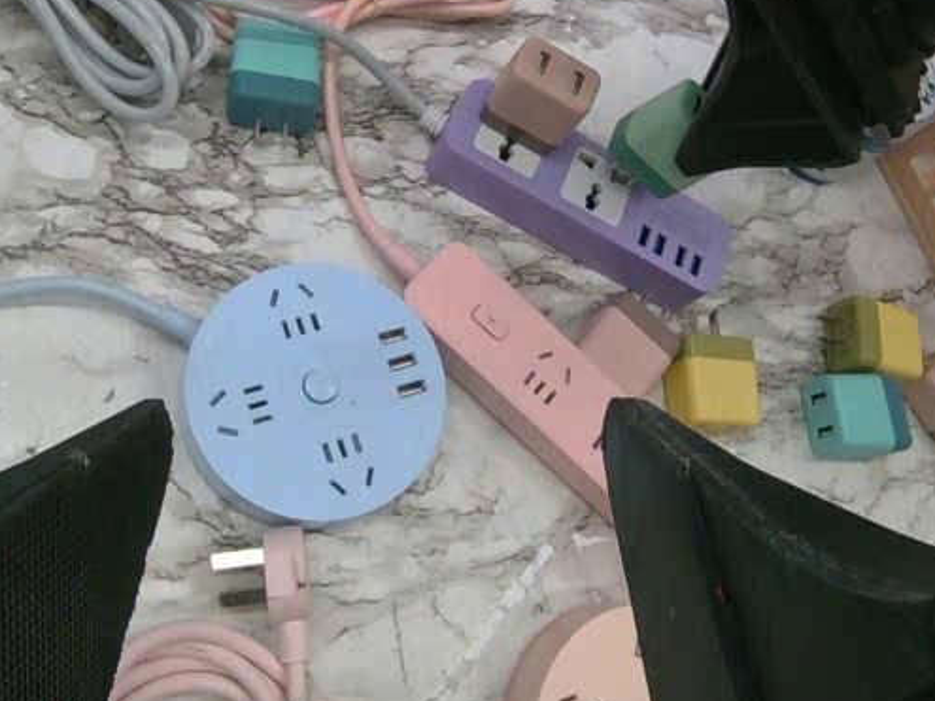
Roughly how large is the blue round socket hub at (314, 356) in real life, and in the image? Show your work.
Real size ≈ 10.7 cm
Endpoints: (314, 265), (314, 524)
Size in pixels = 524 − 265 = 259 px
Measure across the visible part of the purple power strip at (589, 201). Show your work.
Real size ≈ 15.8 cm
Endpoints: (448, 123), (720, 274)
Size in pixels = √((720 − 448)² + (274 − 123)²) = 311 px
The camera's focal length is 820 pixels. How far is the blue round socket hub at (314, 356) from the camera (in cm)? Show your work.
Distance = focal length × real size / size in pixels = 820 × 10.7 / 259 = 33.9 cm
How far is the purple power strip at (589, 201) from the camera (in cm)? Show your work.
Distance = focal length × real size / size in pixels = 820 × 15.8 / 311 = 41.7 cm
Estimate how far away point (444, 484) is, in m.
0.366
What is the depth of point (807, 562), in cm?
7.6
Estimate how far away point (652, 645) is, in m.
0.122
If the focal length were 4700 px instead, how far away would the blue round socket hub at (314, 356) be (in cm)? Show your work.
Distance = focal length × real size / size in pixels = 4700 × 10.7 / 259 = 194.2 cm
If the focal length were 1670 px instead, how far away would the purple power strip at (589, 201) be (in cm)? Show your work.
Distance = focal length × real size / size in pixels = 1670 × 15.8 / 311 = 84.8 cm
